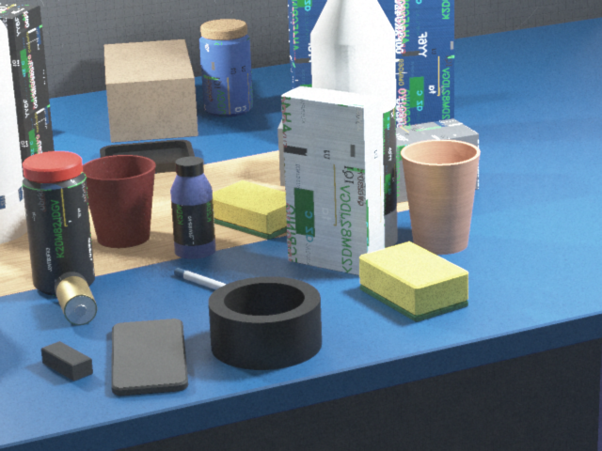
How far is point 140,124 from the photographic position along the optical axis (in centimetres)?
205.6

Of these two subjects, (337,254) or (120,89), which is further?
(120,89)

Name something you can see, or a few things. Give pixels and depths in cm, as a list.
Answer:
- cup (440, 193): 162.6 cm
- phone (149, 357): 143.6 cm

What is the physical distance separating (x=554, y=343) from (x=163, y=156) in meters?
0.676

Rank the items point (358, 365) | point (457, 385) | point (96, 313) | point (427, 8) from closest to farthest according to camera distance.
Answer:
point (358, 365) → point (96, 313) → point (427, 8) → point (457, 385)

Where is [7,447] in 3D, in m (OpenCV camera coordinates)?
(-0.248, 0.188, 1.309)

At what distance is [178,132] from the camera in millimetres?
2066

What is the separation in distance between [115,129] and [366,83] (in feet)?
1.806

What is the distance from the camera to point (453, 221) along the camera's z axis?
1644 millimetres

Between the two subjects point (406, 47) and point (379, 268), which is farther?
point (406, 47)

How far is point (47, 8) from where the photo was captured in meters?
2.225

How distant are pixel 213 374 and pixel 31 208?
28.5 centimetres

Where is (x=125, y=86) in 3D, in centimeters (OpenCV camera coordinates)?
(-23.0, -18.2, 203.5)

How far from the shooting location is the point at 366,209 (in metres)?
1.583

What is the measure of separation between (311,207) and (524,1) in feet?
3.406

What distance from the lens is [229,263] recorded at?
166.0 cm

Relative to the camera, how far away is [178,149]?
6.603ft

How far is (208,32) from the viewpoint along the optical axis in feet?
6.918
